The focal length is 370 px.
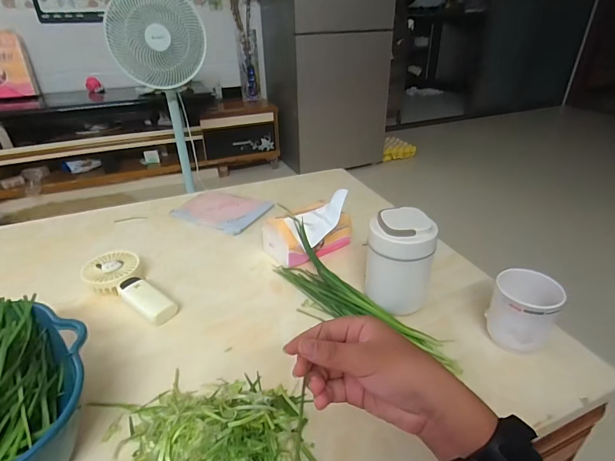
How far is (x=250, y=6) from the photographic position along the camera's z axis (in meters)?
1.910

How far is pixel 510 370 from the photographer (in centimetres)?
44.7

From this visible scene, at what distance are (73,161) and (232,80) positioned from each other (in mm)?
880

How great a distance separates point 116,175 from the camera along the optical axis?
185.0cm

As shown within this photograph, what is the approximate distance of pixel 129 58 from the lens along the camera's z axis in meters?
1.281

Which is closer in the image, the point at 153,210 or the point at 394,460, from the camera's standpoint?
the point at 394,460

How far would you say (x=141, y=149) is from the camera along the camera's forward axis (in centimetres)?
187.5

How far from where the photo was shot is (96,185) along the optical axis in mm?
1826

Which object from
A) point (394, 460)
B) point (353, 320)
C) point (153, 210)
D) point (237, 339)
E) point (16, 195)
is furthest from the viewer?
point (16, 195)

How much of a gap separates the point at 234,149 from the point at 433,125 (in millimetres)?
1051

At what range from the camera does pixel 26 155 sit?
1700 mm

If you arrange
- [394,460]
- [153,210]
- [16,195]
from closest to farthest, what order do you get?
[394,460], [153,210], [16,195]

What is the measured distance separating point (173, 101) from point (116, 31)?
0.296m

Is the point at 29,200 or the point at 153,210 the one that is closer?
the point at 153,210

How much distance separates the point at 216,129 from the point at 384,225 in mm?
1532

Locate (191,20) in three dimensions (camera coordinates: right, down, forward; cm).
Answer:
(-39.7, -72.0, 128.0)

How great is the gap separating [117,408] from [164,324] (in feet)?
0.411

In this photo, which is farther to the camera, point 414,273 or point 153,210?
point 153,210

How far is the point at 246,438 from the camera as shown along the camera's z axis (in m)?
0.367

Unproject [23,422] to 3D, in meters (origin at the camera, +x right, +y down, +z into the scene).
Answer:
(-0.273, 0.185, 0.361)

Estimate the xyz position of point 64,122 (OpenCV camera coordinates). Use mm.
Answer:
(-1127, -503, 1736)

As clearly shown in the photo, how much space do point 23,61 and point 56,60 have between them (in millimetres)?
133

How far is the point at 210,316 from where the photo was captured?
1.764ft
